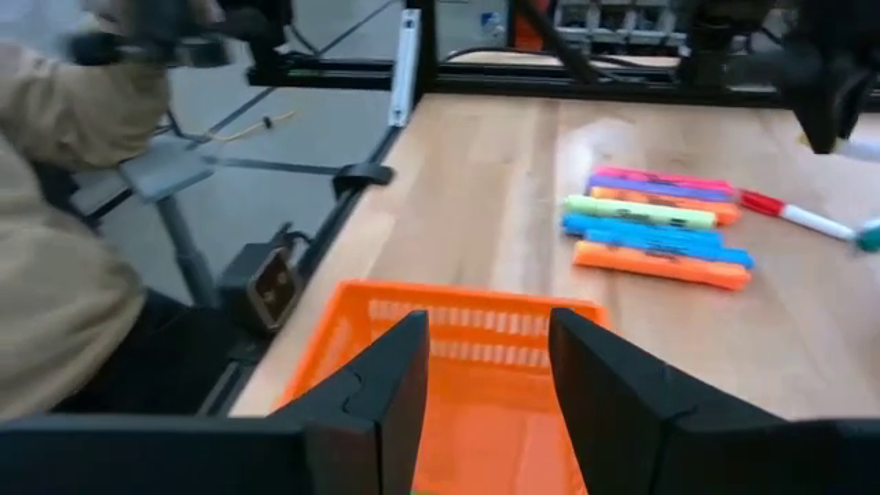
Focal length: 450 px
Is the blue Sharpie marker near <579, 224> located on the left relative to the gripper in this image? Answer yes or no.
no

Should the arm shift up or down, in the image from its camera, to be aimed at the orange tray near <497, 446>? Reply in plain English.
The answer is down.

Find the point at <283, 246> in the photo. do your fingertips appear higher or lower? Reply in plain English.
In the photo, the fingertips appear lower than the point at <283, 246>.

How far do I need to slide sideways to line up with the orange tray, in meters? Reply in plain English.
Roughly 0.019 m to the right for the orange tray.

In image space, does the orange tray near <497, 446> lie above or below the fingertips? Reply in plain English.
The orange tray near <497, 446> appears below the fingertips in the shot.

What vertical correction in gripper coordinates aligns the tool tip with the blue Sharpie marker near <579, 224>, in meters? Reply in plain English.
The TCP, moving up or down in the gripper's frame to center on the blue Sharpie marker near <579, 224>, needs to go 0.053 m down.

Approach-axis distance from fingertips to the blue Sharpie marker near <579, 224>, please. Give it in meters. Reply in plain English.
0.253 m forward.

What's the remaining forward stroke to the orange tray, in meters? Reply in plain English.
The orange tray is 0.093 m ahead.

